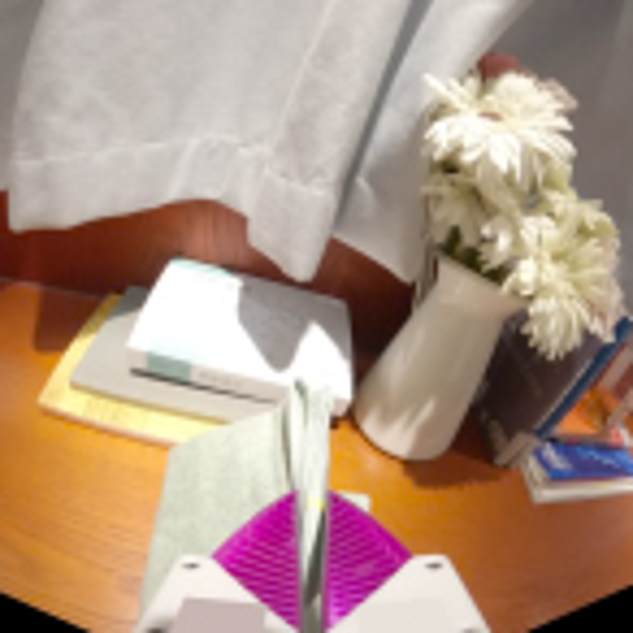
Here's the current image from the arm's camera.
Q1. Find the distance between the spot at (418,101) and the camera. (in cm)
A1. Roughly 22.0 centimeters

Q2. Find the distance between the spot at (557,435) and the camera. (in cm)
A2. Roughly 42.3 centimeters

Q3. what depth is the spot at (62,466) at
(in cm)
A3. Roughly 27.0 centimeters

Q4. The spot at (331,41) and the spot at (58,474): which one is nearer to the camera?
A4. The spot at (331,41)

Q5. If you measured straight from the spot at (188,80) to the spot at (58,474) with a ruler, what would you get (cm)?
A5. Roughly 38.1 centimeters

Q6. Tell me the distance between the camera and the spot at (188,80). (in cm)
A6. Roughly 28.7 centimeters

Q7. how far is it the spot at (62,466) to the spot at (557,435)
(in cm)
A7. Roughly 58.5 centimeters

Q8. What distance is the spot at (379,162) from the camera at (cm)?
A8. Roughly 27.2 centimeters

